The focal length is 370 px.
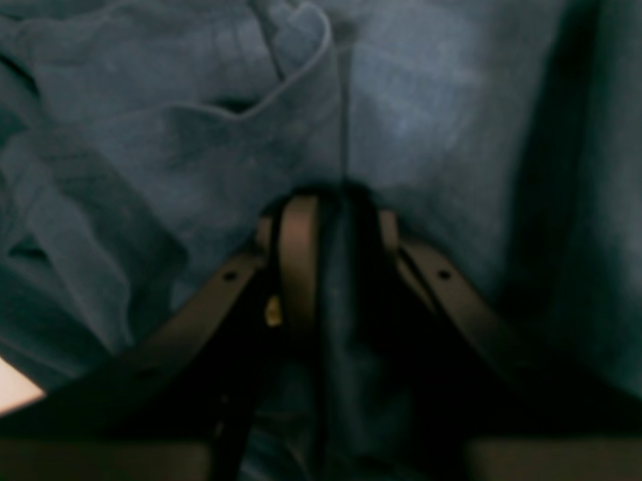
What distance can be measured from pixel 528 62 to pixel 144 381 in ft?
0.408

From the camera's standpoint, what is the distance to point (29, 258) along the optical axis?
14.4 cm

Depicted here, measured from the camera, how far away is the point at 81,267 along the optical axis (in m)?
0.123

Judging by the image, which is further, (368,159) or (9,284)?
(9,284)

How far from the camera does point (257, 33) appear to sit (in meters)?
0.113

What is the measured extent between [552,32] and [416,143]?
0.051 m

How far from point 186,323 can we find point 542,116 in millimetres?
111

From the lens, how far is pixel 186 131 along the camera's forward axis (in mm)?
116

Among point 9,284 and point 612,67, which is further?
point 9,284

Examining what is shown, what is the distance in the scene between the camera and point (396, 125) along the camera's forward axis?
106mm

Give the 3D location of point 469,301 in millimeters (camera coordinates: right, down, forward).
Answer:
(31, 13, 75)

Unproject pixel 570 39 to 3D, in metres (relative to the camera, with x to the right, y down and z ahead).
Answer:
(0.072, -0.058, 0.102)

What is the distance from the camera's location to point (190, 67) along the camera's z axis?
119 millimetres

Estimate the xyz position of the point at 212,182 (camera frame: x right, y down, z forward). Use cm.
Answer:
(-3.4, -1.8, 11.8)

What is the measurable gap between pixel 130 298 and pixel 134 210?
0.098 ft

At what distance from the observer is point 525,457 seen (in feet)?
0.127

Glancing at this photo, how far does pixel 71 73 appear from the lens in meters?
0.125

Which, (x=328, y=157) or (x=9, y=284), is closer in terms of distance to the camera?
(x=328, y=157)

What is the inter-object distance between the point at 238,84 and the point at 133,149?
0.040 m

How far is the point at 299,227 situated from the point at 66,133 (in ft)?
0.309

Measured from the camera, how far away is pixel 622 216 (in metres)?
0.093
